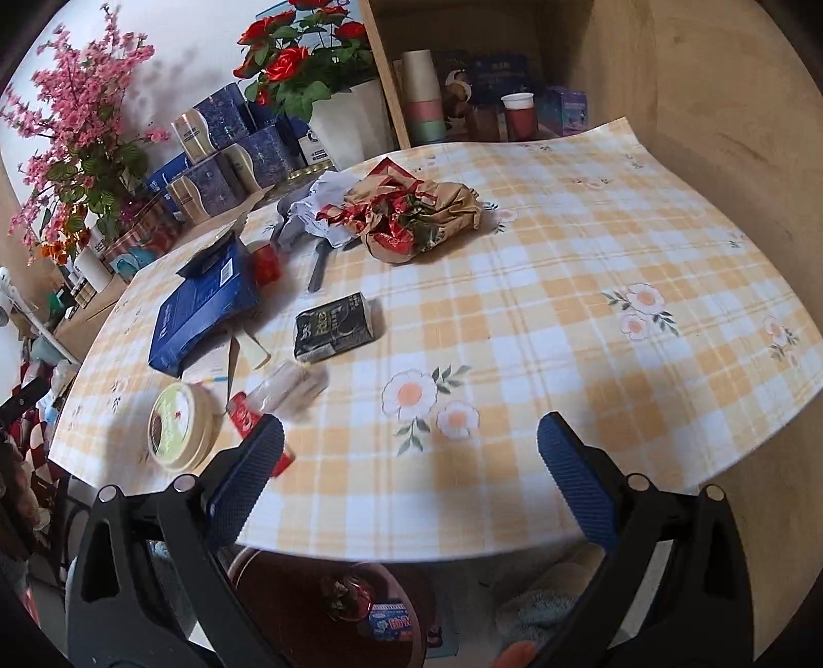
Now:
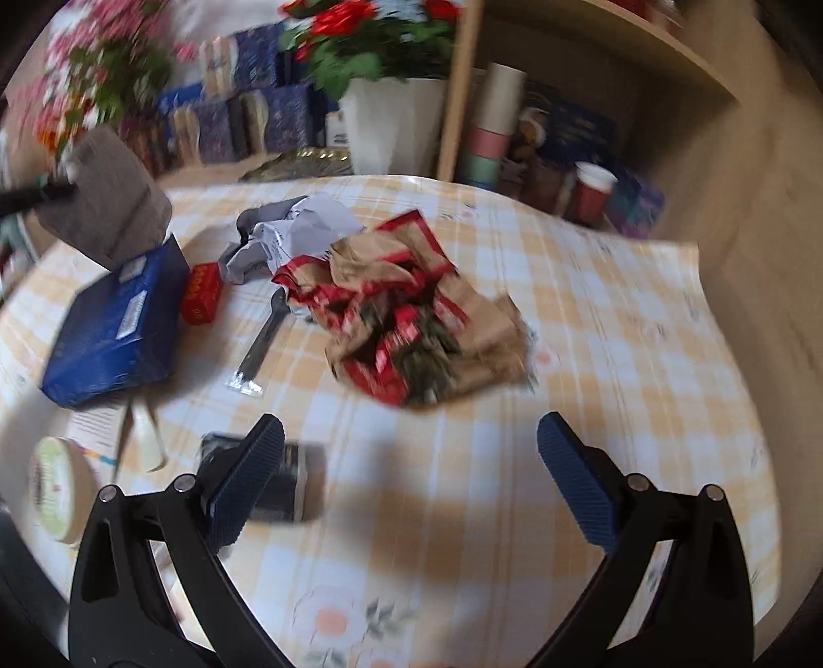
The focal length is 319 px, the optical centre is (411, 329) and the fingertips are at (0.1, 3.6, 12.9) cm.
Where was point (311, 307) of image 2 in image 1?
[344, 223]
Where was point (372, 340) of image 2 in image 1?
[384, 220]
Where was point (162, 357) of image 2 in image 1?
[254, 292]
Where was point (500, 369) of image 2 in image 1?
[466, 213]
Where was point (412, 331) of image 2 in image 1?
[404, 206]
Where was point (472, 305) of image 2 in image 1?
[436, 189]
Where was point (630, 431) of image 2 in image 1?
[588, 235]
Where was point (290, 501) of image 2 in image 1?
[362, 319]
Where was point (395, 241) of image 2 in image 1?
[381, 176]
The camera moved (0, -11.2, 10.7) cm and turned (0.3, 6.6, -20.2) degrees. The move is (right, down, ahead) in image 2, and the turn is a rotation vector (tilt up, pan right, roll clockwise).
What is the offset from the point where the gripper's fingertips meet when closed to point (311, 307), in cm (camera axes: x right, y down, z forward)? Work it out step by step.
Match in image 1: (344, 223)
Lens distortion: too large to triangulate
Estimated depth ≈ 18.0 cm
Right of the camera ≈ -5.9 cm
Down from the camera ≈ -1.3 cm
Offset = (right, down, depth) - fingertips = (-5.9, -1.3, 18.0) - (0.1, 3.6, 12.9) = (-6.0, -4.9, 5.1) cm
Between the fingers? no
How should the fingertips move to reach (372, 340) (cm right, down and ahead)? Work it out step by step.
Match in image 1: (384, 220)
Lens distortion: small
Without the rotation = (384, 220) rotated by (-0.3, -6.6, 20.2) degrees = (387, 212)
Parallax in y = 212 - 340 = -128 px
Pixels from centre = 212 - 329 = -117 px
Depth = (focal length · move down - pixels from centre · move ahead) / parallax = (319 · (-11.2) - (-117) · 10.7) / (-128) = (-3572.8 - (-1251.9)) / (-128) = -2320.9 / (-128) = 18.1 cm
Right of the camera = (x - centre x) · depth / focal length = (372 - 411) · 18.1 / 319 = -2.2 cm
Down from the camera = (y - centre y) · depth / focal length = (340 - 329) · 18.1 / 319 = 0.6 cm
Offset = (right, down, depth) - fingertips = (-2.2, 0.6, 18.1) - (0.1, 3.6, 12.9) = (-2.3, -3.0, 5.2) cm
Between the fingers? no
